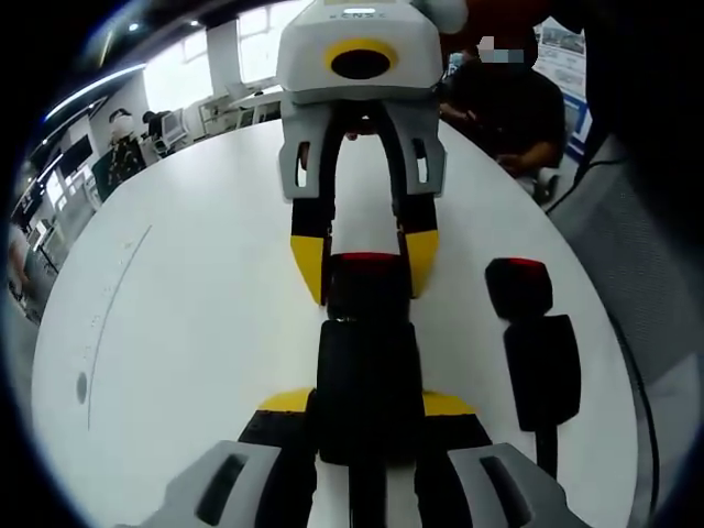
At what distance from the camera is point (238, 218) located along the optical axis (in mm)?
225

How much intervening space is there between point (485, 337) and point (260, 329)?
0.159 m

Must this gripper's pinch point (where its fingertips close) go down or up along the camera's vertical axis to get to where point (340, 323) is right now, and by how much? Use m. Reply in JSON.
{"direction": "up", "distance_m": 0.036}

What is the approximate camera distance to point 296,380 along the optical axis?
13.1cm

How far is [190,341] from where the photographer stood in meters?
0.141

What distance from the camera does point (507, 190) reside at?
10.52 inches

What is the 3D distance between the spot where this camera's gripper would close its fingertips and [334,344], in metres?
0.032

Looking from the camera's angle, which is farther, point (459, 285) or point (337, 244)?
point (337, 244)

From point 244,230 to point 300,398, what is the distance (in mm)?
184

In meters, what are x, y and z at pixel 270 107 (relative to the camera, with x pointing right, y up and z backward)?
(-0.856, 1.599, -1.550)

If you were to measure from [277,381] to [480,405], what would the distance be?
12.8cm

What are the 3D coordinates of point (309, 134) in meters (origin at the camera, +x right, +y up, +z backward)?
(-0.031, 0.084, -0.111)

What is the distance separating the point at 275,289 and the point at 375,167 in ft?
0.696

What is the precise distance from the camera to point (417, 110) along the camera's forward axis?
10.5 cm

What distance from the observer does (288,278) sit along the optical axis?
6.91 inches

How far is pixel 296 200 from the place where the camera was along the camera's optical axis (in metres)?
0.125

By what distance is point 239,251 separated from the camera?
7.67 inches

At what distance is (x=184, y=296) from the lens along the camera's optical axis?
0.165 metres

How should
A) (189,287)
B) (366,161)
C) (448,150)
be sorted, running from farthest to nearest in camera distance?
(448,150) > (366,161) > (189,287)

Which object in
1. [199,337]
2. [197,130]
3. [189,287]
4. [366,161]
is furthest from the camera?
[197,130]

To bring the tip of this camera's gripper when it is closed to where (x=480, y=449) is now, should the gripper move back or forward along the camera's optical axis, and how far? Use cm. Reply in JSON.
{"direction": "back", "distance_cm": 6.1}

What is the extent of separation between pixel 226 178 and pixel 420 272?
1.073ft

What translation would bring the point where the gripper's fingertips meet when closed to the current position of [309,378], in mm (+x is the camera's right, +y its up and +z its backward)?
(-37, 0, -16)

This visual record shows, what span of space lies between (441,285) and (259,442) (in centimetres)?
15.6

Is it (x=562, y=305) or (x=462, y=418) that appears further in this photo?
(x=562, y=305)

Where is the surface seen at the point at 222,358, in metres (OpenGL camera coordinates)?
(-0.099, -0.053, -0.136)

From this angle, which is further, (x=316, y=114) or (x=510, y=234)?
(x=510, y=234)
